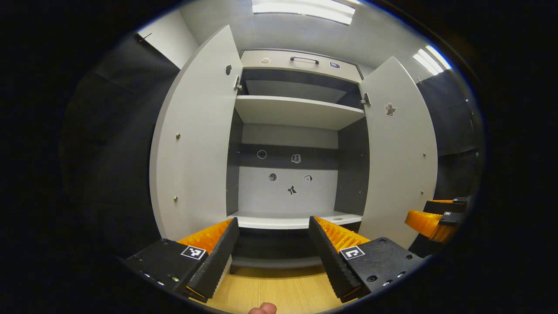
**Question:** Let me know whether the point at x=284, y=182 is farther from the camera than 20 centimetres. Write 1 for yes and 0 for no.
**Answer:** 1

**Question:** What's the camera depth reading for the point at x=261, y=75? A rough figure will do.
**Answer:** Looks like 29 centimetres.

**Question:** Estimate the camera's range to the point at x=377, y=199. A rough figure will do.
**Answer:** About 24 centimetres from the camera.

